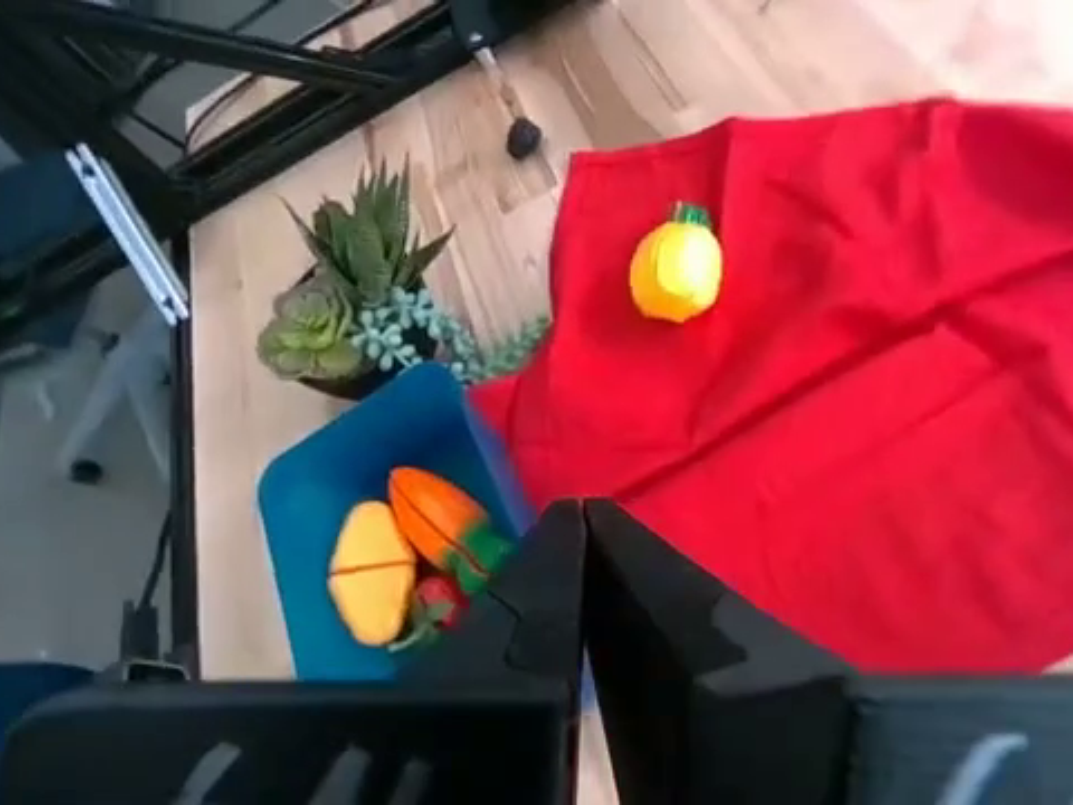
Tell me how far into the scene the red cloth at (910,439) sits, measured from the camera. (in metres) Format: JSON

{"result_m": 0.333}

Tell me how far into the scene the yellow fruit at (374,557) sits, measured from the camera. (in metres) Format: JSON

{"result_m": 0.382}

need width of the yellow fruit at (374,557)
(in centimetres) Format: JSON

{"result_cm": 4.4}

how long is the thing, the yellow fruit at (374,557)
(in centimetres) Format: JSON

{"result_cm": 7.5}

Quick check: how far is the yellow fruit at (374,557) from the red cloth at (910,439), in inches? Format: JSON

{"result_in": 10.6}

